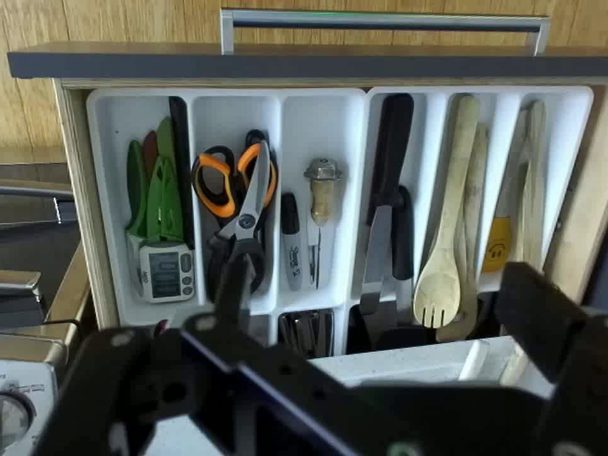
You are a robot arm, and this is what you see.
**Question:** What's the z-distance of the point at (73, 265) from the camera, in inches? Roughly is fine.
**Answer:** Looks like 25 inches.

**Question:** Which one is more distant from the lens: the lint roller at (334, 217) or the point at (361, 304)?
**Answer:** I can't answer that: there isn't a lint roller in the photo.

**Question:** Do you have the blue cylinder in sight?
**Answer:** No

